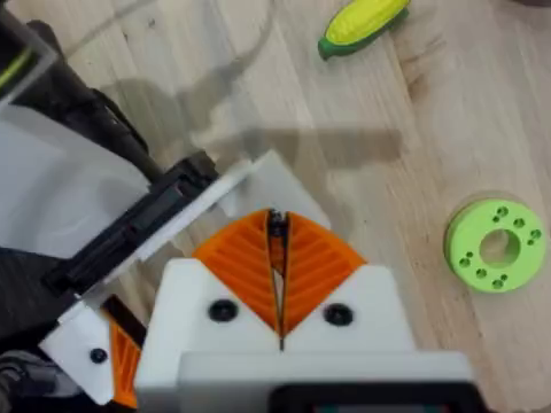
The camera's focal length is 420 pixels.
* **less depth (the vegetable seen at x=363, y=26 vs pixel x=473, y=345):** vegetable seen at x=363, y=26
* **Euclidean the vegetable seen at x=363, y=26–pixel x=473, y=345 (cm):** 32.6
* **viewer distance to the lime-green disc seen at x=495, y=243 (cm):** 40.8
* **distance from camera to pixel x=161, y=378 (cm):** 10.2
